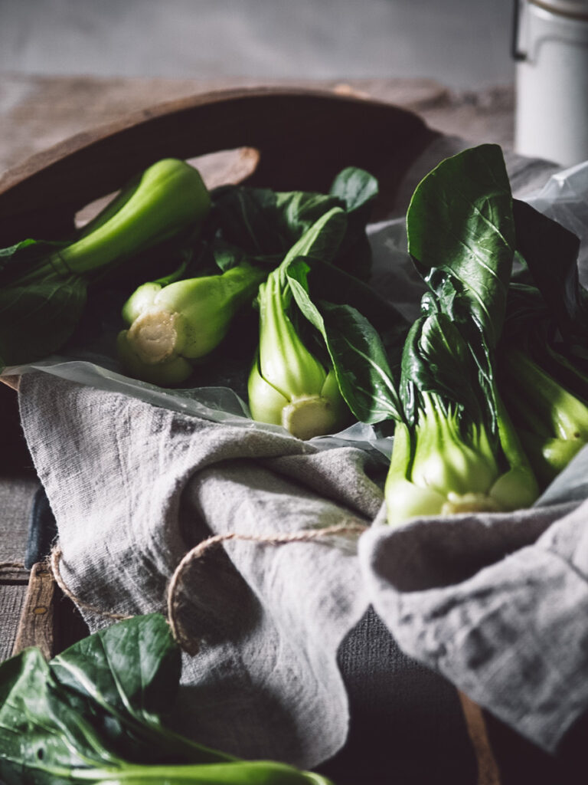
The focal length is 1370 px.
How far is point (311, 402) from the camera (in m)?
0.577
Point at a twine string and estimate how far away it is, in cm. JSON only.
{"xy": [192, 558], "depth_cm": 51.7}
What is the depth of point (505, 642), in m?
0.440
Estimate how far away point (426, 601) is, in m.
0.445
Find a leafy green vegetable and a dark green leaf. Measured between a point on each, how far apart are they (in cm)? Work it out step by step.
Leafy green vegetable: pixel (457, 349), depth ≈ 54.4 cm
Dark green leaf: pixel (465, 238), depth ≈ 56.2 cm
Difference in the image plane ≈ 4.6 cm
Depth difference = 56.2 - 54.4 = 1.8 cm
Straight-line distance = √(difference in the image plane² + depth difference²) = √(4.6² + 1.8²) = 4.9 cm
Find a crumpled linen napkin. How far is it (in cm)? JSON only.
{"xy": [246, 585], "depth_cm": 53.0}
